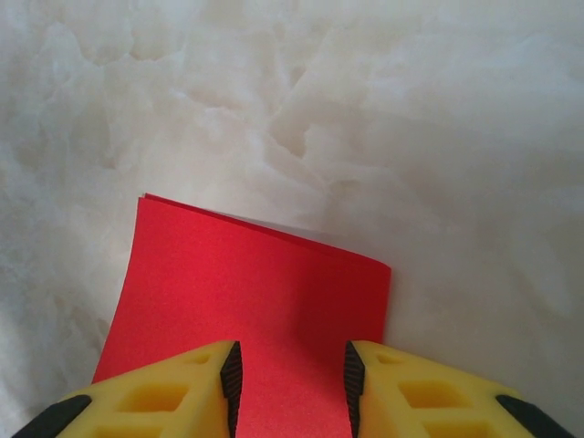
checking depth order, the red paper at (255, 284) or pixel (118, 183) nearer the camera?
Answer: red paper at (255, 284)
